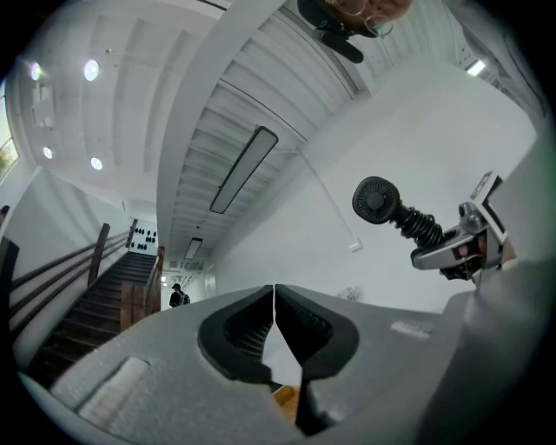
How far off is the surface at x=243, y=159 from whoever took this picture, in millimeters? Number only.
1100

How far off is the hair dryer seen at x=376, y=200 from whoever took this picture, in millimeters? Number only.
164

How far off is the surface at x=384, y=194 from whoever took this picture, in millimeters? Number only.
156

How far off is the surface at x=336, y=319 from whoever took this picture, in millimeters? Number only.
56

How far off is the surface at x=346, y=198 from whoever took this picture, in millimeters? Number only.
962

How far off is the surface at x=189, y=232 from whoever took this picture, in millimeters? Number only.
2553

